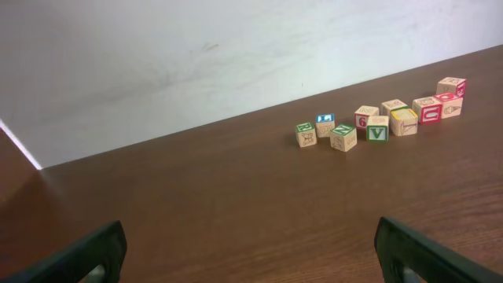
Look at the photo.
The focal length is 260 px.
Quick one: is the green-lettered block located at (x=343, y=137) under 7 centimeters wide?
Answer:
yes
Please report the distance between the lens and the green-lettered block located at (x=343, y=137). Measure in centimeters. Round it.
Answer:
39 centimeters from the camera.
